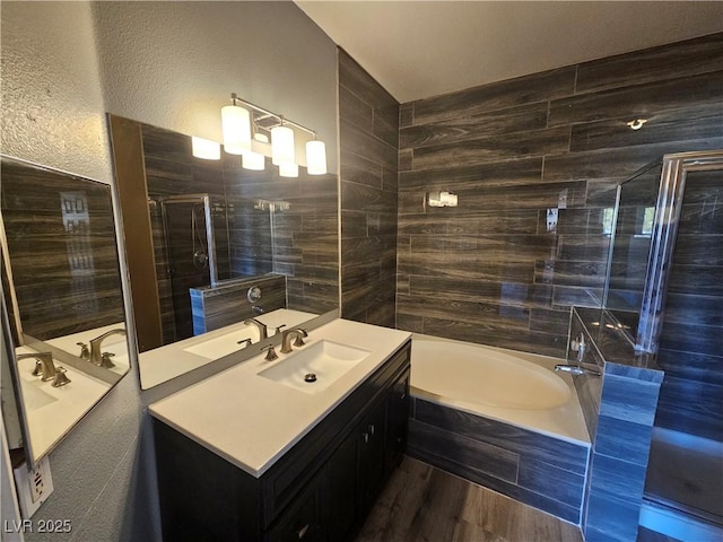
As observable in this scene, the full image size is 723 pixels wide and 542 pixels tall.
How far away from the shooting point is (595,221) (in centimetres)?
217

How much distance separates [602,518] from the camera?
1455 millimetres

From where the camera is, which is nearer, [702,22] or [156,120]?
[156,120]

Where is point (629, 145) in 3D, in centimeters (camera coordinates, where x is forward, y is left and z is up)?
(203, -178, 84)

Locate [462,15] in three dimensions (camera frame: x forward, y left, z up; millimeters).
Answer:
(1641, -543, 1375)

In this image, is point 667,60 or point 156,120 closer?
point 156,120

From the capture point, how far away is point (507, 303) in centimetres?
252

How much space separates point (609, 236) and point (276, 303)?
2.30 metres

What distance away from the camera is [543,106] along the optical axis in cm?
224

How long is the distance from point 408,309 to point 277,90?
6.89 ft

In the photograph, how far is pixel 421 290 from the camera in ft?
9.37

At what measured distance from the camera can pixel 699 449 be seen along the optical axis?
1903 mm

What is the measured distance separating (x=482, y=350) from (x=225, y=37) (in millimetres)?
2624

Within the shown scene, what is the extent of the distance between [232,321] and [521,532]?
1763 millimetres

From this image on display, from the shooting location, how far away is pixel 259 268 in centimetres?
168

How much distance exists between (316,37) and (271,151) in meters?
0.80

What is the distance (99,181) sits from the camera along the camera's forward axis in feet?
2.97

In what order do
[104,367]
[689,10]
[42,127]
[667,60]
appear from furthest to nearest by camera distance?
[667,60]
[689,10]
[104,367]
[42,127]

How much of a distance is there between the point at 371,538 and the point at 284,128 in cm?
202

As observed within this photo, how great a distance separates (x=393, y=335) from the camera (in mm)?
1793

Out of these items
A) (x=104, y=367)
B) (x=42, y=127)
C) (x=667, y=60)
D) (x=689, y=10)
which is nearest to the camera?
(x=42, y=127)

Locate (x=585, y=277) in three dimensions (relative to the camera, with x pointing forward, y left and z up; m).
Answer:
(2.24, -1.64, -0.05)

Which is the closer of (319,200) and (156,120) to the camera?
(156,120)
